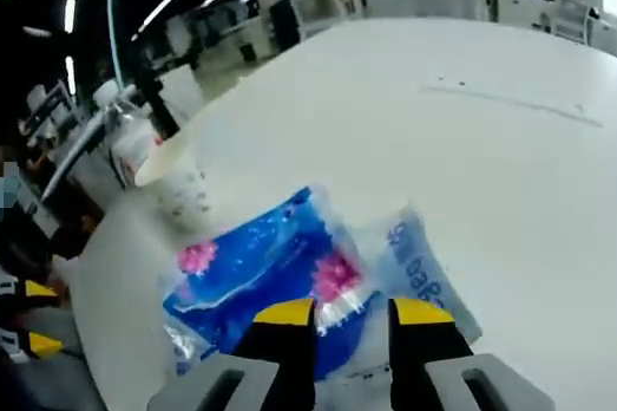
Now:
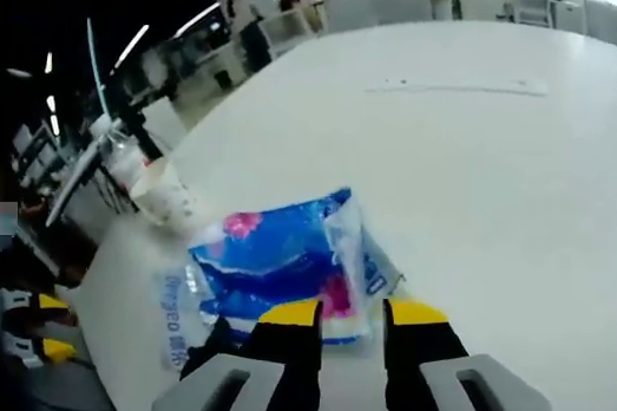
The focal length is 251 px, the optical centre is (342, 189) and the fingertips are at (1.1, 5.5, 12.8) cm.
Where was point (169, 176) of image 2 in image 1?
[184, 163]
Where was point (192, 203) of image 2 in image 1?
[210, 196]
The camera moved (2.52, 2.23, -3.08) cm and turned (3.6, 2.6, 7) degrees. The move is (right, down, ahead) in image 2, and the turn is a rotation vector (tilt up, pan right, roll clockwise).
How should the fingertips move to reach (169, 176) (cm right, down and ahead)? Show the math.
Same point in image 1: (184, 163)
Lens distortion: too large to triangulate
Estimated depth ≈ 22.0 cm
Right of the camera ≈ -18.5 cm
Down from the camera ≈ -1.3 cm
Offset = (right, down, depth) - fingertips = (-18.5, -1.3, 22.0) - (1.1, 5.5, 12.8) = (-19.6, -6.8, 9.2) cm
Would the fingertips close on that exact spot? no
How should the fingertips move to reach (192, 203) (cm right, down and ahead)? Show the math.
Same point in image 1: (210, 196)
Lens distortion: large, but it has little effect on this depth
Without the rotation = (210, 196) rotated by (-3.6, -2.6, -7) degrees = (197, 229)
Parallax in y = 229 - 203 = 26 px
Pixels from centre = 229 - 189 = 40 px
Depth = (focal length * move down - pixels from centre * move ahead) / parallax = (251 * 2.23 - 40 * (-3.08)) / 26 = (559.73 - (-123.2)) / 26 = 682.93 / 26 = 26.3 cm
Right of the camera ≈ -18.1 cm
Down from the camera ≈ 1.8 cm
Offset = (right, down, depth) - fingertips = (-18.1, 1.8, 26.3) - (1.1, 5.5, 12.8) = (-19.2, -3.7, 13.5) cm
Would the fingertips close on that exact spot? no
